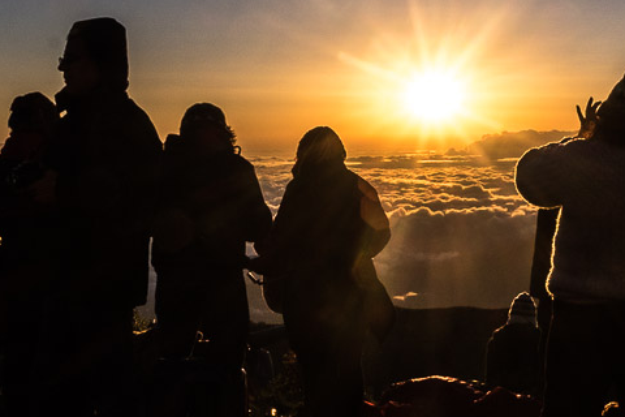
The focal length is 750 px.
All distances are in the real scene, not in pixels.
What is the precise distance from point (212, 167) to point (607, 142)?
318cm

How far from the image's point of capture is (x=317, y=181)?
5.34 m

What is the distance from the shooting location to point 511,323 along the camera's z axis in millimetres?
7991

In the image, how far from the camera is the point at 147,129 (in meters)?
4.50

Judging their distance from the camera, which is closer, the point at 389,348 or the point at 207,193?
the point at 207,193

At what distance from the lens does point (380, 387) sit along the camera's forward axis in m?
14.7

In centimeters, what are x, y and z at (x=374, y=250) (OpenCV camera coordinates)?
(45, 31, 549)

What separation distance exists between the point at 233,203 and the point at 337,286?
1092mm

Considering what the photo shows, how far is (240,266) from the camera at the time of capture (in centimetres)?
595

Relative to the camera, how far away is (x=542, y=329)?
6.33 metres

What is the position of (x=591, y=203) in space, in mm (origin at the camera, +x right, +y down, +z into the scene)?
(1365, -24, 3549)

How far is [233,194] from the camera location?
5883 millimetres

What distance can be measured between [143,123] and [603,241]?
2634 mm

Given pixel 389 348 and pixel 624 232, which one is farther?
pixel 389 348

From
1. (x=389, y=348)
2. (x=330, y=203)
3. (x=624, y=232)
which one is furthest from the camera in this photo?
(x=389, y=348)

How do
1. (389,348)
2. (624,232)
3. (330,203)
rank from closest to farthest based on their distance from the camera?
(624,232) → (330,203) → (389,348)

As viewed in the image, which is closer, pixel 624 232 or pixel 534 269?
pixel 624 232

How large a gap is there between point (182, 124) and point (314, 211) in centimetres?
138

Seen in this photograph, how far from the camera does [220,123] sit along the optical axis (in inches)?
239

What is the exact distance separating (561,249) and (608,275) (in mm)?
283

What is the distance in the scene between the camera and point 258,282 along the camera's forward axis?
18.2ft

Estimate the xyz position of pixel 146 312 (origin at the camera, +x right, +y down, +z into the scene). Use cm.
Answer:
(-382, 241, 1808)

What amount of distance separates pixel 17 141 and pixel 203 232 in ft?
4.57
